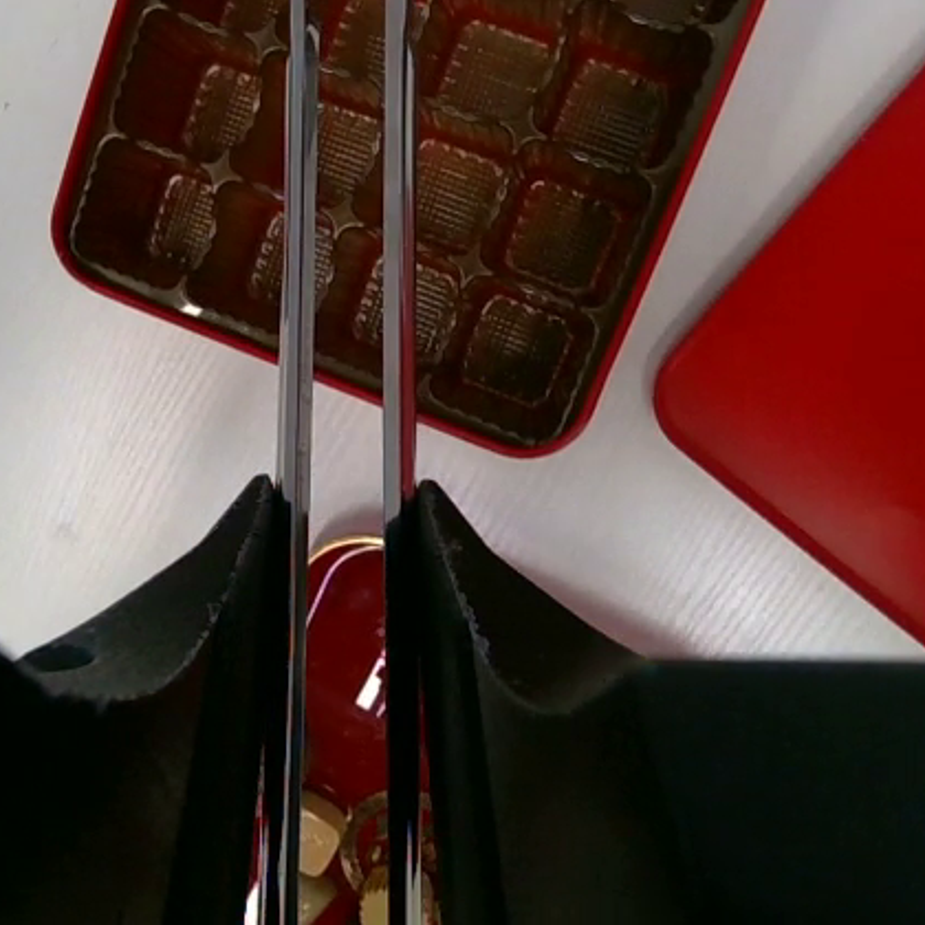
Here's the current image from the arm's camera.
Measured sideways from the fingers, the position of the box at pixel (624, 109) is 0.089 m to the right.
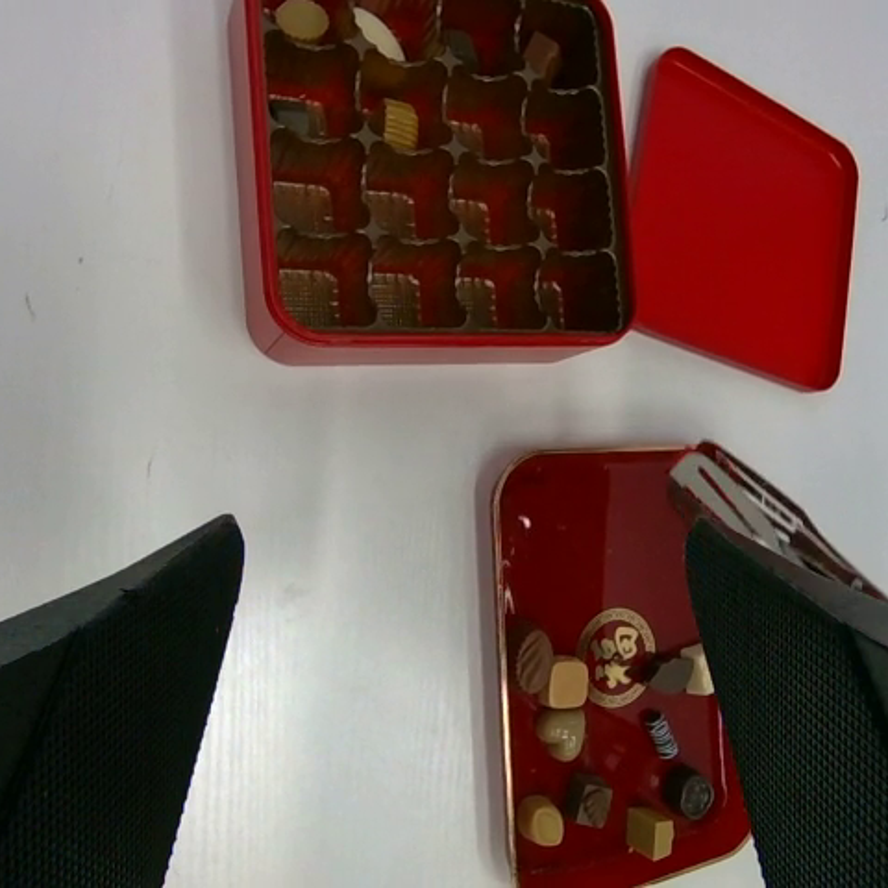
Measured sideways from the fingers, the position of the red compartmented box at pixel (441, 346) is 0.012 m to the left.
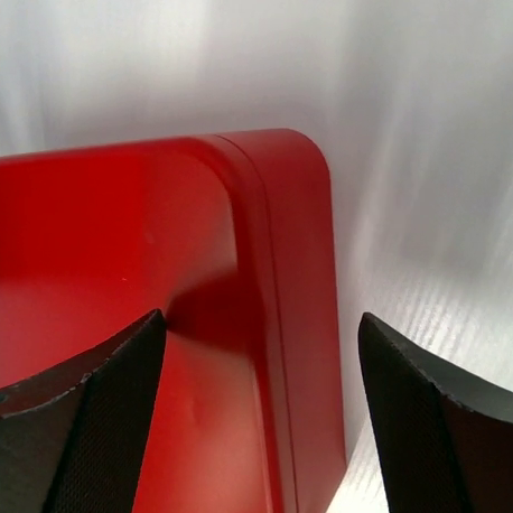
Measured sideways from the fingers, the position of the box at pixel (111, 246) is 0.052 m to the left.
